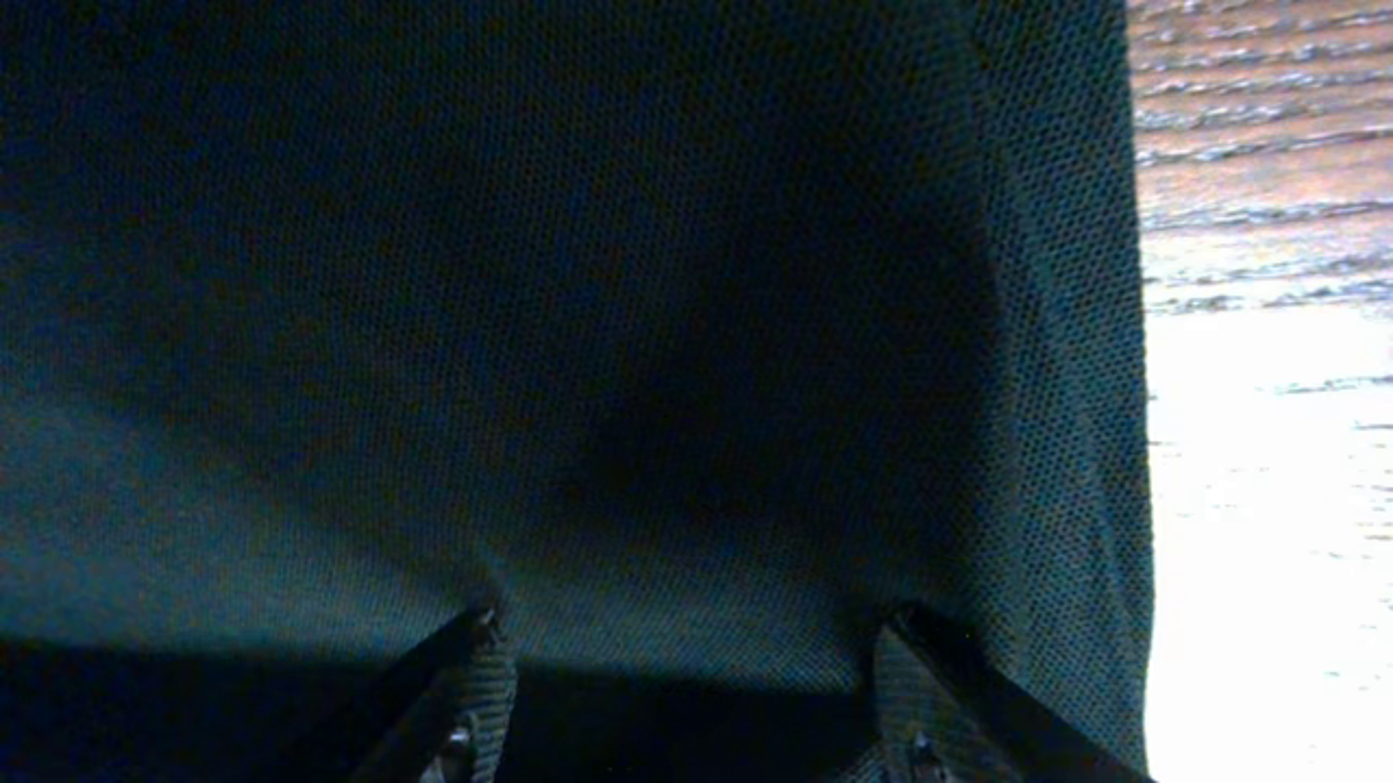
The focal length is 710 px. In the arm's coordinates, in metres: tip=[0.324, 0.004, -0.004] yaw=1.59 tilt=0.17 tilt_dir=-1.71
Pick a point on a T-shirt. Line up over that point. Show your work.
T-shirt: at (547, 286)
Where the gripper would land: (696, 618)
Gap right in the picture ≈ -0.018 m
Gap up in the picture ≈ 0.046 m
Picture right, in the arm's axes = (cos(yaw), sin(yaw)) = (cos(1.59), sin(1.59)) = (-0.019, 1.000)
Picture up, in the arm's axes = (-sin(yaw), cos(yaw)) = (-1.000, -0.019)
Move = gap right × picture right + gap up × picture up = -0.018 × (-0.019, 1.000) + 0.046 × (-1.000, -0.019) = (-0.046, -0.019) m
Goal = tip + move = (0.324, 0.004) + (-0.046, -0.019) = (0.278, -0.015) m
Length of the move = √((-0.046)² + (-0.019)²) = 0.050 m
Lined up before moving (within 0.02 m)? 0.050 ≥ 0.02, so no
